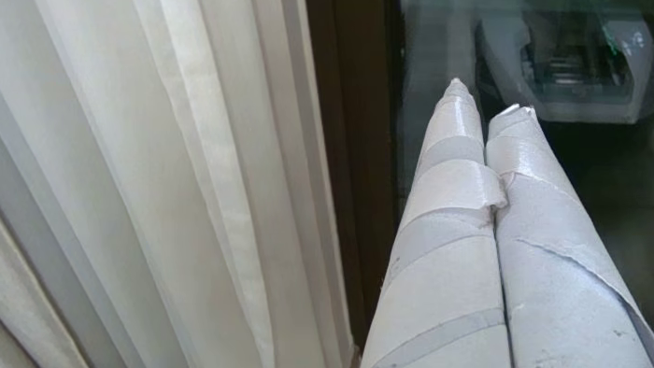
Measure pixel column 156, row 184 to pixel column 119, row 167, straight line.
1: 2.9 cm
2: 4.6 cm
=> 2
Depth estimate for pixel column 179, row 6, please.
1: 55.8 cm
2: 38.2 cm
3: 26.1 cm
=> 1
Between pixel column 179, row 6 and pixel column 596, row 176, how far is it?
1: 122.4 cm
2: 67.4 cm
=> 2
